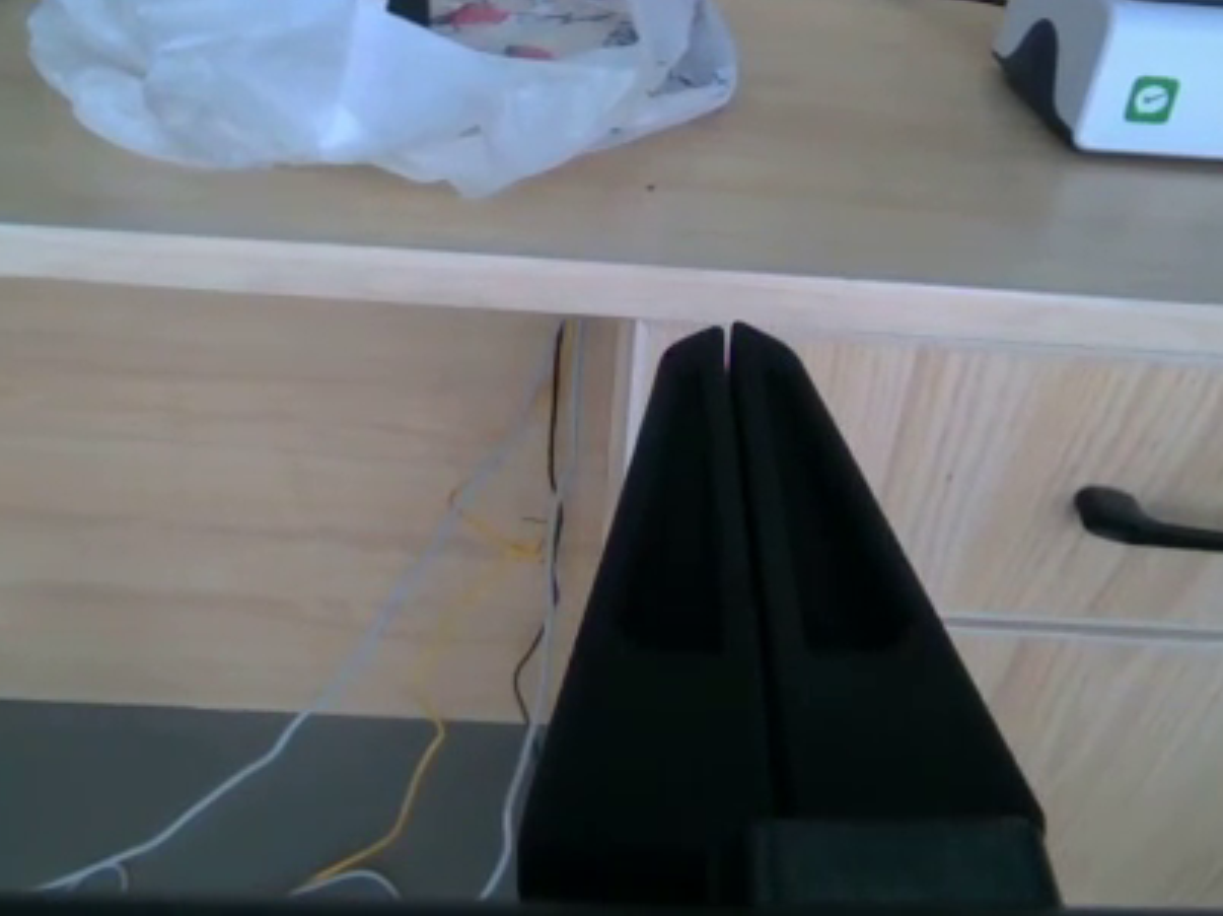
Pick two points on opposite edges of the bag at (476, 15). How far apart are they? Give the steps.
True size ~ 26.0 cm
Endpoints: (31, 15), (722, 15)
Size in the image = 722 - 31 = 691 px
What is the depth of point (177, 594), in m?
1.110
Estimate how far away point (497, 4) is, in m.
0.461
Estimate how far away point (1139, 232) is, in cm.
31.7
